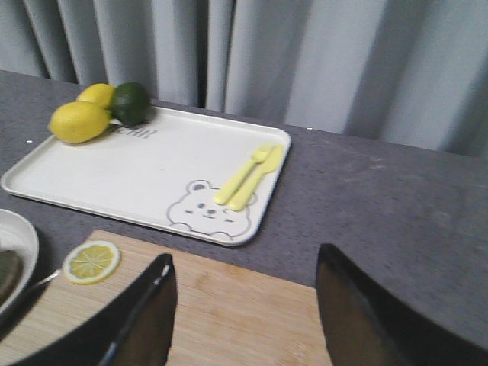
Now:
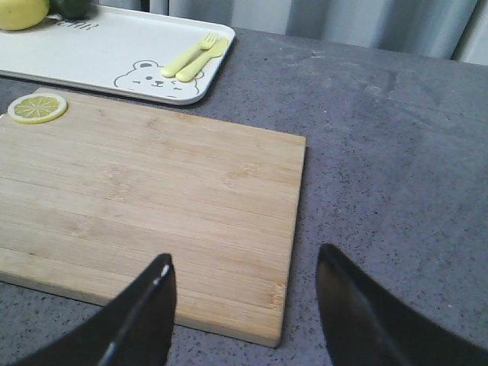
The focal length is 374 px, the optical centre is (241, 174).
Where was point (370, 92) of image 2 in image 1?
[437, 221]
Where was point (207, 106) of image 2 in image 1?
[258, 244]
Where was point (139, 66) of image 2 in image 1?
[193, 189]
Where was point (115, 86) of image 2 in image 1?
[167, 219]
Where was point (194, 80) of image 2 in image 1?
[246, 207]
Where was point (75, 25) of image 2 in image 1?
[134, 132]
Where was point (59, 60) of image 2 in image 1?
[117, 183]
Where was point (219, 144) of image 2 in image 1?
[268, 314]
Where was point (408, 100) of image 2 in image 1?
[481, 234]
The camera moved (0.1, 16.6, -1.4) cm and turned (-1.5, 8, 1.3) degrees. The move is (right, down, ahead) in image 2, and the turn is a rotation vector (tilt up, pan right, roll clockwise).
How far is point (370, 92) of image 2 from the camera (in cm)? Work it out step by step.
In image 1: (437, 221)
Lens distortion: small
Corrected for the turn = (437, 221) rotated by (1.5, -8, -1.3) degrees = (375, 205)
Disparity in y = 205 − 92 = 113 px
Pixels from centre = 205 − 174 = 31 px
Depth = (focal length × move down − pixels from centre × move ahead) / disparity = (374 × 16.6 − 31 × (-1.4)) / 113 = (6208.4 − (-43.4)) / 113 = 6251.8 / 113 = 55.3 cm
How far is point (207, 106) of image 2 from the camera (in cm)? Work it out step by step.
In image 1: (258, 244)
Lens distortion: small
Corrected for the turn = (258, 244) rotated by (1.5, -8, -1.3) degrees = (207, 234)
Disparity in y = 234 − 106 = 128 px
Pixels from centre = 234 − 174 = 60 px
Depth = (focal length × move down − pixels from centre × move ahead) / disparity = (374 × 16.6 − 60 × (-1.4)) / 128 = (6208.4 − (-84)) / 128 = 6292.4 / 128 = 49.2 cm
